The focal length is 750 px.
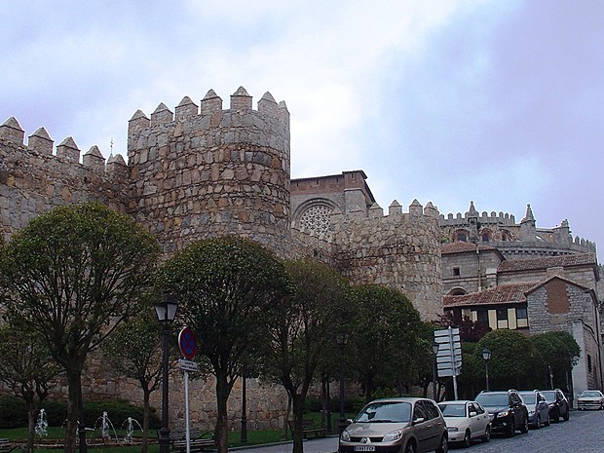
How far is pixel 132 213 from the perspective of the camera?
24590mm

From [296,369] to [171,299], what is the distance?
658cm

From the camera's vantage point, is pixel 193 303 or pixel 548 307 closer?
pixel 193 303

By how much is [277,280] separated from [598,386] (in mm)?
53630

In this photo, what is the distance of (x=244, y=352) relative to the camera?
14.3 meters

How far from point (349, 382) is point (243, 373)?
18418mm

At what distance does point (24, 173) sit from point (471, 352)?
92.8 ft

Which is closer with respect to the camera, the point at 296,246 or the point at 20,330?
the point at 20,330

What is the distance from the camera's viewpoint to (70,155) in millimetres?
22492

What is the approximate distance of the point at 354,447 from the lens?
50.3 ft

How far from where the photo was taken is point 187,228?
76.7ft

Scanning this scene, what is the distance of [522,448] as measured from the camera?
18.7m

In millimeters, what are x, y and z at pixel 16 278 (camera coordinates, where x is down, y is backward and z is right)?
(726, -10345, -4019)

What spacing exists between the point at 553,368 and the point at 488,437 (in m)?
26.7

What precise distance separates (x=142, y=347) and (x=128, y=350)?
1.48ft

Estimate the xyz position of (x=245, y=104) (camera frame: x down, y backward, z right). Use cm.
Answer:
(-389, -2385, -182)

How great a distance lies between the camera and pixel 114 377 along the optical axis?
2278 cm

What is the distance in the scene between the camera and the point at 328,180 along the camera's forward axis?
62.8 meters

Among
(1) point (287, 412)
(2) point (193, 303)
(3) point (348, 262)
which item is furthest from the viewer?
(3) point (348, 262)

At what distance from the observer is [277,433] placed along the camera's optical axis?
75.5 feet

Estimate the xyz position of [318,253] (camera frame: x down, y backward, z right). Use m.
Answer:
(1.21, -33.32, 0.71)

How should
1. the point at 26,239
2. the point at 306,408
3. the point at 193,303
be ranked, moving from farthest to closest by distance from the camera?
the point at 306,408
the point at 193,303
the point at 26,239
